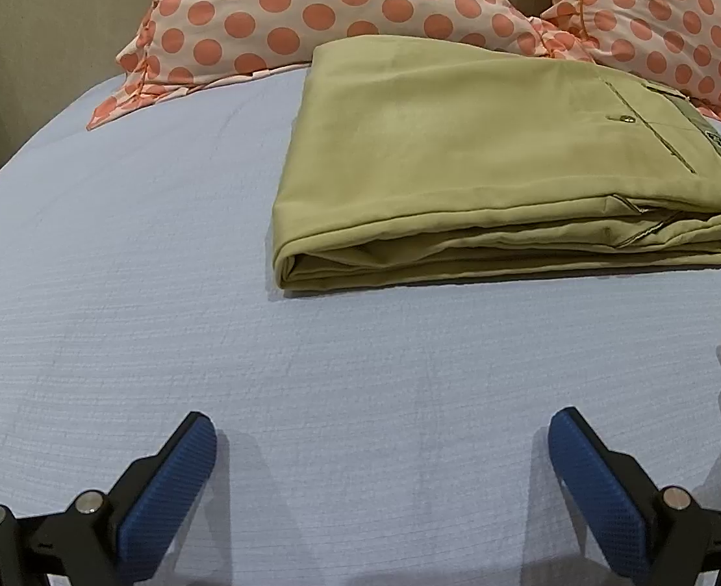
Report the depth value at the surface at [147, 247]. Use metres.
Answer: It's 0.172 m away.
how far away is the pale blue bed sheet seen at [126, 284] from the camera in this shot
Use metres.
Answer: About 0.156 m from the camera.
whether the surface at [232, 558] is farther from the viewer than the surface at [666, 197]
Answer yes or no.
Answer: no
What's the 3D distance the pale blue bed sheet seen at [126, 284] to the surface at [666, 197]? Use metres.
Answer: About 0.245 m apart.
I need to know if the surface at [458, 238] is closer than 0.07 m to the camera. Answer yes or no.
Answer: no
